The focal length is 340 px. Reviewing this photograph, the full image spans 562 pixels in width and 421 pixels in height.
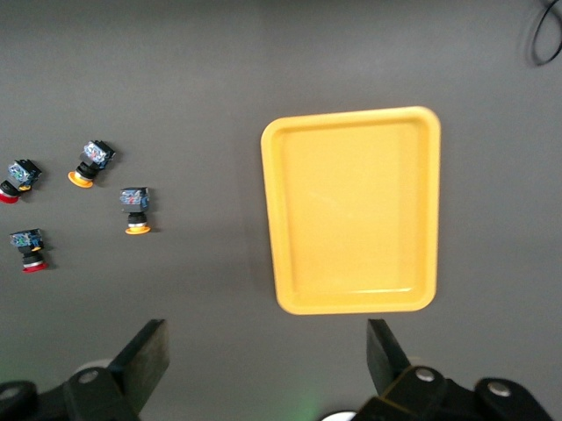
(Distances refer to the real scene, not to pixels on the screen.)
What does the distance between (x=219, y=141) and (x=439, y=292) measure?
1.508 ft

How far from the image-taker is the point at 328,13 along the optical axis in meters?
0.494

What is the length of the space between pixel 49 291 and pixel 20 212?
16.4cm

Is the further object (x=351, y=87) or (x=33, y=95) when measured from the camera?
(x=33, y=95)

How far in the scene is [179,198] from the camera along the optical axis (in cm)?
59.2

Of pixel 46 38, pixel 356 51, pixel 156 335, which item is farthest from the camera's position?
pixel 46 38

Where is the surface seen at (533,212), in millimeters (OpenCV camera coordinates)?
(404, 1, 544)

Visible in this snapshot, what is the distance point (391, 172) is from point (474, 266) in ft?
0.728

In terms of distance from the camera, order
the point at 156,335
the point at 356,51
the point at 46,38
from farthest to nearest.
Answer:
the point at 46,38 → the point at 356,51 → the point at 156,335

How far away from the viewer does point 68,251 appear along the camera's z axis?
63.9cm

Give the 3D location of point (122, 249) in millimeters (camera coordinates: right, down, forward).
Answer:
(-299, 70, 628)

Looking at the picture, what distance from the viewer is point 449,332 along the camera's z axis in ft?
2.014

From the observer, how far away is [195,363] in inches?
26.78

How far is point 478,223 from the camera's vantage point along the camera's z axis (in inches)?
21.91

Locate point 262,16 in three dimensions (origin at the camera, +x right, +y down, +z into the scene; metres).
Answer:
(-0.031, -0.292, 0.503)

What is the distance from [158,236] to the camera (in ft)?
2.017

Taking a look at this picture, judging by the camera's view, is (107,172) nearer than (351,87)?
No

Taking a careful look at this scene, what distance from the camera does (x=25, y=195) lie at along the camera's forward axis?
61.6cm

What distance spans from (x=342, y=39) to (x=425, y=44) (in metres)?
0.121

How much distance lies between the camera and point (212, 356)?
672 mm

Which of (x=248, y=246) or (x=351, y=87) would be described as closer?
(x=351, y=87)
